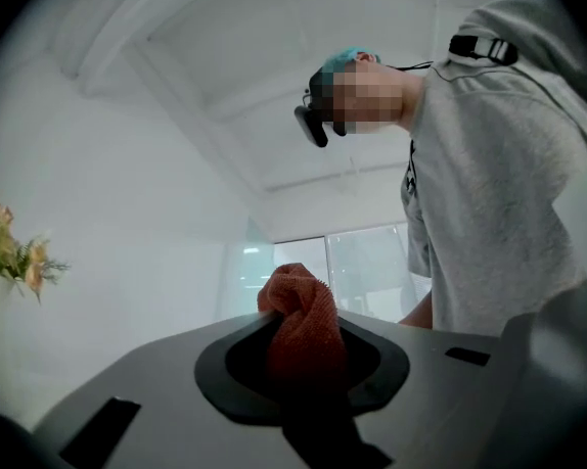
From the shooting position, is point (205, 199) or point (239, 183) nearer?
point (205, 199)

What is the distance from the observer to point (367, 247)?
2.01 metres

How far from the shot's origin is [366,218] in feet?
6.80

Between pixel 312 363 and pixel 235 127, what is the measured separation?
2.33 meters

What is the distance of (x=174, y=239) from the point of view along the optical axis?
0.95 metres

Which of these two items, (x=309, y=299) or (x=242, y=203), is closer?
(x=309, y=299)

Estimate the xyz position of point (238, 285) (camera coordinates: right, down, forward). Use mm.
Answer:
(-579, 542, 1555)

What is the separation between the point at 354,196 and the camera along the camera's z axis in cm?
219.1

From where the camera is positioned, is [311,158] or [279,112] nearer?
[279,112]

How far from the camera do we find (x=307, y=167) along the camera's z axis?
2232 mm

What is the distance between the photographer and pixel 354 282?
1953mm

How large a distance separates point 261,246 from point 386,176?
216.6cm

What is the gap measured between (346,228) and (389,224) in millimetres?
619

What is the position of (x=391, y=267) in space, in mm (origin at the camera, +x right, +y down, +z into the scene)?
(1315, 447, 1860)

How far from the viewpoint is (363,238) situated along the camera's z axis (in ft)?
6.75

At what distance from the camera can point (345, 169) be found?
216.7cm

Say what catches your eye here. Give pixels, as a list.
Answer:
- cloth [303, 326]

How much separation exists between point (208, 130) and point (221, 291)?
1.71 meters
